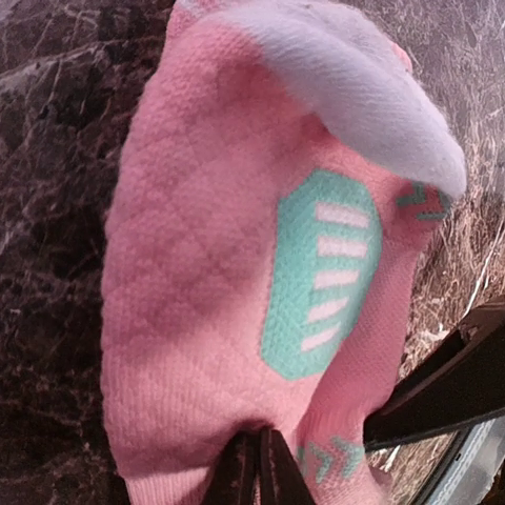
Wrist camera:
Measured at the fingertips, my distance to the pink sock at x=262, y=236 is 6.0 centimetres.
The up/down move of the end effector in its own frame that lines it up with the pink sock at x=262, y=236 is 6.0 centimetres up.
